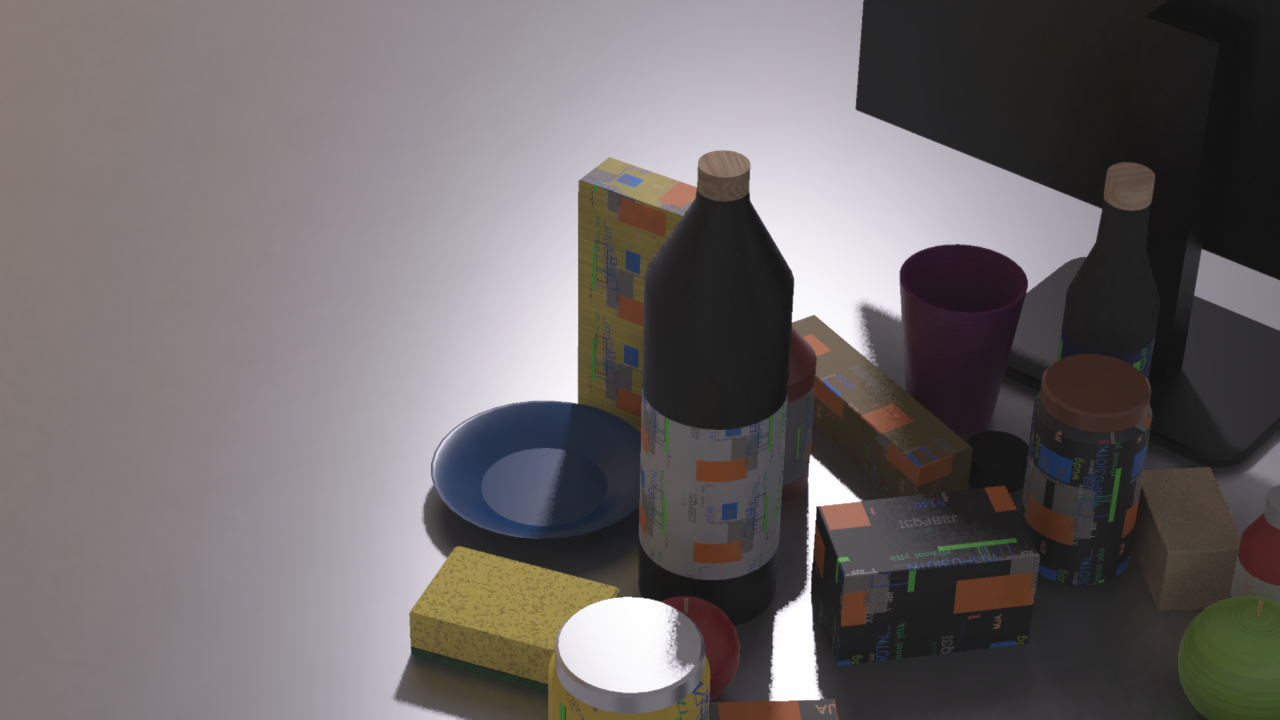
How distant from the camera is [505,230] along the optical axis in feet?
6.59

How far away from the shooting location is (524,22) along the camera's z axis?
2286 mm

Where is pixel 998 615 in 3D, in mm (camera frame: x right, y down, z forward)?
(220, 157, 1609)

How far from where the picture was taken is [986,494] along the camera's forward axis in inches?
64.35

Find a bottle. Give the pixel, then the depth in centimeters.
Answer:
(715, 400), 153.3 centimeters

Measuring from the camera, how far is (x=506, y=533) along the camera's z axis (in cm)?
167.7

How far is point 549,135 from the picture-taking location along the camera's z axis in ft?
6.98

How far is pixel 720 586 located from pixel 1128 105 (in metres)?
0.46

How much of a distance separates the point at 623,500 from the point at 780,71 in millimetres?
619

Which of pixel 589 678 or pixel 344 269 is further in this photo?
pixel 344 269

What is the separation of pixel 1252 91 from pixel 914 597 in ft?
1.37

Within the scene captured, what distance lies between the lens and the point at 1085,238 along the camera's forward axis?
2.01m

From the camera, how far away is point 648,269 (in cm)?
153.7

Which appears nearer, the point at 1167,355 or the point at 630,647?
the point at 630,647

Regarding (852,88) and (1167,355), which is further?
(852,88)

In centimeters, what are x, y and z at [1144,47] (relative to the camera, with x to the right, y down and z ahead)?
(33.2, -20.5, 172.4)

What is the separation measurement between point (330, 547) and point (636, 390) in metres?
0.24

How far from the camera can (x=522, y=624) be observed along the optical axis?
5.196 feet
